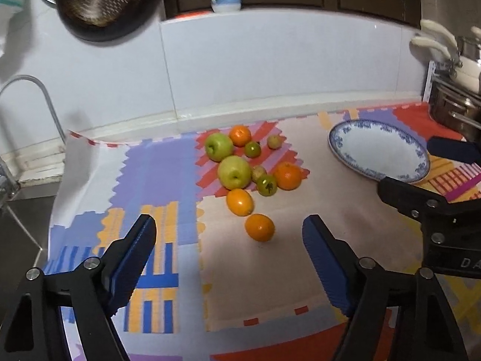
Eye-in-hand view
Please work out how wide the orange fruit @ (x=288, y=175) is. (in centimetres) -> 4.1
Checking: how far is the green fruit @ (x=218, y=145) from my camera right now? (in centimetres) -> 37.8
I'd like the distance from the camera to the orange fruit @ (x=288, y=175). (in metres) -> 0.314
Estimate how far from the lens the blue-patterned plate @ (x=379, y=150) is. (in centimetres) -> 37.7
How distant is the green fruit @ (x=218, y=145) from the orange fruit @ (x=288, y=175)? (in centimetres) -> 12.8
